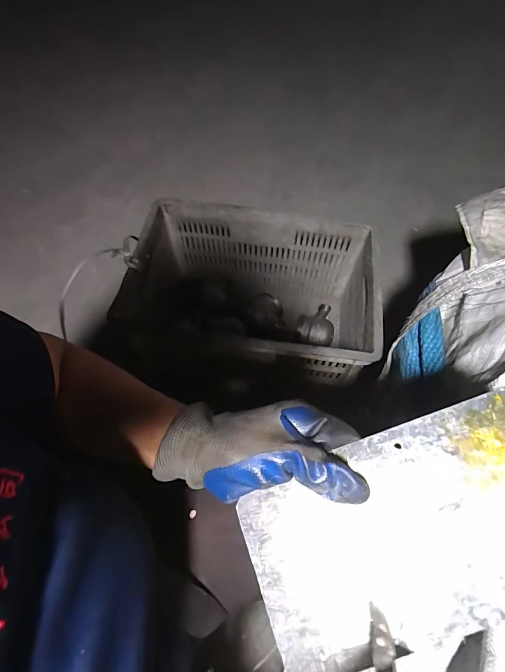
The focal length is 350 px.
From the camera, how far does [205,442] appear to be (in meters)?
0.239

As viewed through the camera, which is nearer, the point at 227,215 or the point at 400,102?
the point at 227,215

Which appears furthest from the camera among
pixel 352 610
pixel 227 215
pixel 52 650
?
pixel 227 215

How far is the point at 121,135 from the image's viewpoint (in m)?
1.212

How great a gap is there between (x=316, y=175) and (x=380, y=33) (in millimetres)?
401

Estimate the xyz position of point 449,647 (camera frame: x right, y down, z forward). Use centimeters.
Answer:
(17.8, 28.1, 32.9)

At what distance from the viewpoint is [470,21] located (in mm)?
966

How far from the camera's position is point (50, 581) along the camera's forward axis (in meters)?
0.165

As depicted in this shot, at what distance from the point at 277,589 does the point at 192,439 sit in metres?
0.109

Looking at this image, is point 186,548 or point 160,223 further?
point 160,223

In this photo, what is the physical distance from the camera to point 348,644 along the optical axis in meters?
0.219

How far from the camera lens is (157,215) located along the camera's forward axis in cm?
73.2

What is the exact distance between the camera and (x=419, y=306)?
49.5 cm

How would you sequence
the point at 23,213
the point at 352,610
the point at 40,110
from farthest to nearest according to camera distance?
the point at 40,110 → the point at 23,213 → the point at 352,610

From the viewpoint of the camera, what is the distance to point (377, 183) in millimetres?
1252

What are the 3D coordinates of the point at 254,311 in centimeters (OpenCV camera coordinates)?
(0.5, -5.8, 80.4)

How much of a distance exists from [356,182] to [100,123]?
0.902 meters

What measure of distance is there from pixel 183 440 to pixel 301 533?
3.94 inches

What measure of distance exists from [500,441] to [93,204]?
124.1cm

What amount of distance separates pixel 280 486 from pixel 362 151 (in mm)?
1291

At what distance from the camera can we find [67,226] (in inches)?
41.12

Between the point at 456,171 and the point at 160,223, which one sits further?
the point at 456,171

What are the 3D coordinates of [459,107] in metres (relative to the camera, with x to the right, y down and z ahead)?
(0.681, -0.752, 1.149)
